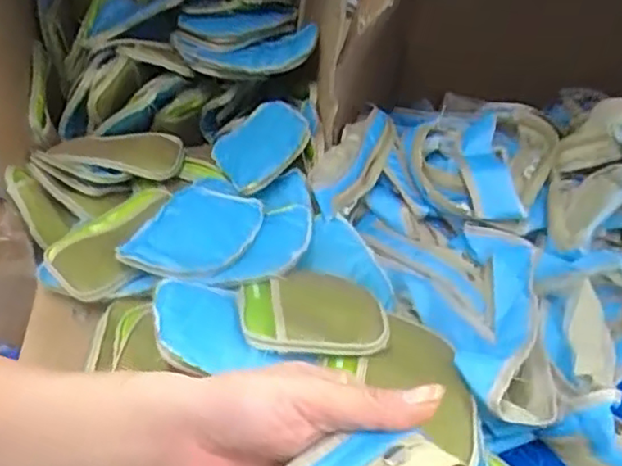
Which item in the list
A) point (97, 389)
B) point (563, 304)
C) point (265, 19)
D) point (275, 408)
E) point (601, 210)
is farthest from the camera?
point (265, 19)

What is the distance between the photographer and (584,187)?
2.754 feet

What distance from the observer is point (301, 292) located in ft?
2.02

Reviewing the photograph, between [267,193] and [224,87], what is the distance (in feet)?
0.87

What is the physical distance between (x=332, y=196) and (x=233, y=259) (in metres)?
0.15

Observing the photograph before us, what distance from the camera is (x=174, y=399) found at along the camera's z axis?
309 mm

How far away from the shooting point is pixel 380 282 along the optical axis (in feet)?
2.27

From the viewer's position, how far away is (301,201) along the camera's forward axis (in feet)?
2.63

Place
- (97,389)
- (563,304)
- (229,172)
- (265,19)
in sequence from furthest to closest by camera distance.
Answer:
(265,19) > (229,172) > (563,304) > (97,389)

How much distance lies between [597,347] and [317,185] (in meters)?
0.36

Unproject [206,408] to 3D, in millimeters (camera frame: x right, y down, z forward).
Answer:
(-51, 85, 302)

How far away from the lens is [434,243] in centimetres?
78.7

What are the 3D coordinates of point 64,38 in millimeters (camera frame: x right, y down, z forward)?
(-420, -333, 1025)

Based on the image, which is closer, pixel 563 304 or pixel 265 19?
pixel 563 304

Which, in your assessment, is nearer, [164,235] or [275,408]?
[275,408]

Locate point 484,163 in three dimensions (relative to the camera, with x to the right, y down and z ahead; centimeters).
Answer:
(21.9, -8.9, 81.7)

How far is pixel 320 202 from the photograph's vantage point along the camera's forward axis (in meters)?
0.78

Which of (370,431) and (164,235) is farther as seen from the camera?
(164,235)

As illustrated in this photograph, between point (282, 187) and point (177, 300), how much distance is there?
11.36 inches

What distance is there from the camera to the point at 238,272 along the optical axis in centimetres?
67.0

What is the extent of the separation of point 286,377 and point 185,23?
32.18 inches

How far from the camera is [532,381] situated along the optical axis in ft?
2.02

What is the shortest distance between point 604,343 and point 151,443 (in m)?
0.57
